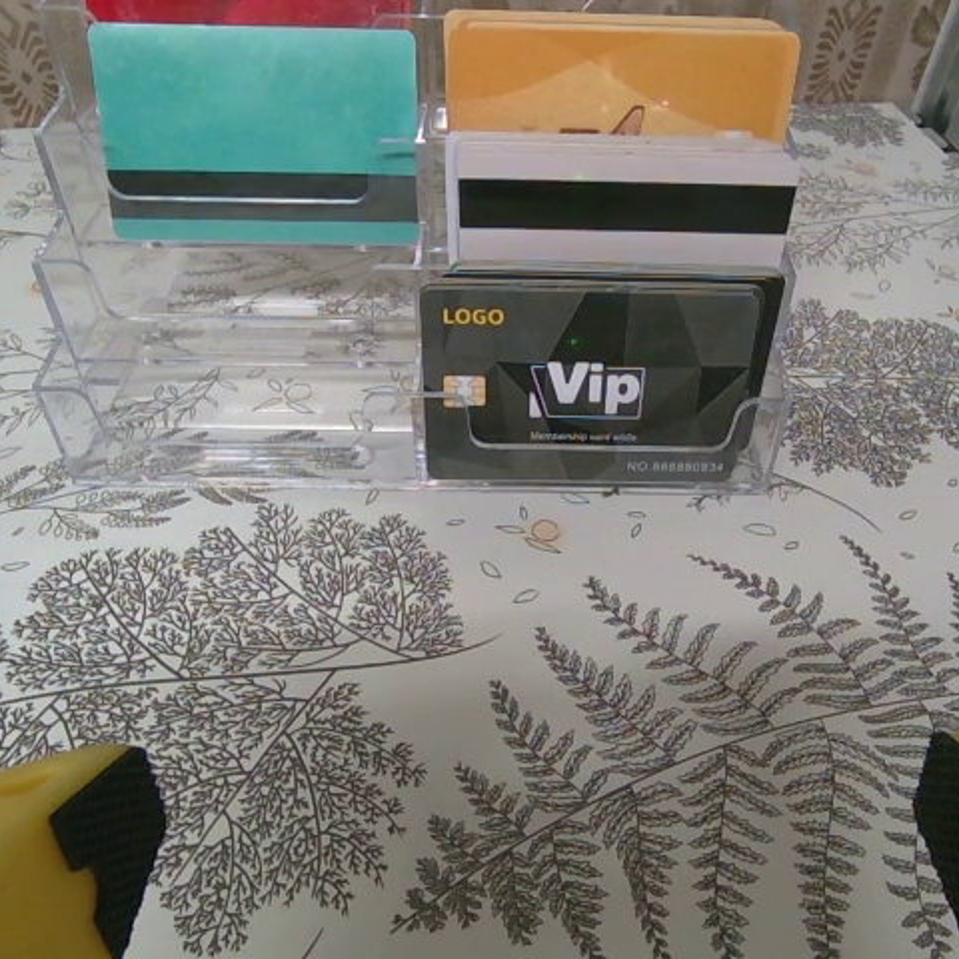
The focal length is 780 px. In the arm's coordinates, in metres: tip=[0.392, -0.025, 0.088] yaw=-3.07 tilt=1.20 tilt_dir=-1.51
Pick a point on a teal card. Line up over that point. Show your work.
Teal card: pixel (256, 120)
Going straight down, the gripper lands at: (531, 937)
Gap right in the image ≈ -0.072 m
Gap up in the image ≈ 0.173 m
Image right, in the arm's axes = (cos(yaw), sin(yaw)) = (cos(-3.07), sin(-3.07)) = (-0.997, -0.072)
Image up, in the arm's axes = (-sin(yaw), cos(yaw)) = (0.072, -0.997)
Move = gap right × image right + gap up × image up = -0.072 × (-0.997, -0.072) + 0.173 × (0.072, -0.997) = (0.084, -0.167) m
Goal = tip + move = (0.392, -0.025) + (0.084, -0.167) = (0.476, -0.192) m
Length of the move = √(0.084² + (-0.167)²) = 0.187 m
Already lined up (within 0.02 m)? 0.187 ≥ 0.02, so no
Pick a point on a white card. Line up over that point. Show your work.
White card: pixel (616, 200)
Going straight down, the gripper lands at: (531, 937)
Gap right in the image ≈ 0.022 m
Gap up in the image ≈ 0.149 m
Image right, in the arm's axes = (cos(yaw), sin(yaw)) = (cos(-3.07), sin(-3.07)) = (-0.997, -0.072)
Image up, in the arm's axes = (-sin(yaw), cos(yaw)) = (0.072, -0.997)
Move = gap right × image right + gap up × image up = 0.022 × (-0.997, -0.072) + 0.149 × (0.072, -0.997) = (-0.011, -0.150) m
Goal = tip + move = (0.392, -0.025) + (-0.011, -0.150) = (0.381, -0.175) m
Length of the move = √((-0.011)² + (-0.150)²) = 0.150 m
Already lined up (within 0.02 m)? 0.150 ≥ 0.02, so no
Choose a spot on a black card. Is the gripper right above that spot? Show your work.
Black card: pixel (596, 380)
Going straight down, the gripper lands at: (531, 937)
Gap right in the image ≈ 0.018 m
Gap up in the image ≈ 0.122 m
Image right, in the arm's axes = (cos(yaw), sin(yaw)) = (cos(-3.07), sin(-3.07)) = (-0.997, -0.072)
Image up, in the arm's axes = (-sin(yaw), cos(yaw)) = (0.072, -0.997)
Move = gap right × image right + gap up × image up = 0.018 × (-0.997, -0.072) + 0.122 × (0.072, -0.997) = (-0.009, -0.123) m
Goal = tip + move = (0.392, -0.025) + (-0.009, -0.123) = (0.383, -0.148) m
Length of the move = √((-0.009)² + (-0.123)²) = 0.123 m
Lined up (within 0.02 m)? 0.123 ≥ 0.02, so no
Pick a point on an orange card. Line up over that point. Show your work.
Orange card: pixel (616, 70)
Going straight down, the gripper lands at: (531, 937)
Gap right in the image ≈ 0.021 m
Gap up in the image ≈ 0.173 m
Image right, in the arm's axes = (cos(yaw), sin(yaw)) = (cos(-3.07), sin(-3.07)) = (-0.997, -0.072)
Image up, in the arm's axes = (-sin(yaw), cos(yaw)) = (0.072, -0.997)
Move = gap right × image right + gap up × image up = 0.021 × (-0.997, -0.072) + 0.173 × (0.072, -0.997) = (-0.008, -0.174) m
Goal = tip + move = (0.392, -0.025) + (-0.008, -0.174) = (0.384, -0.199) m
Length of the move = √((-0.008)² + (-0.174)²) = 0.174 m
Already lined up (within 0.02 m)? 0.174 ≥ 0.02, so no
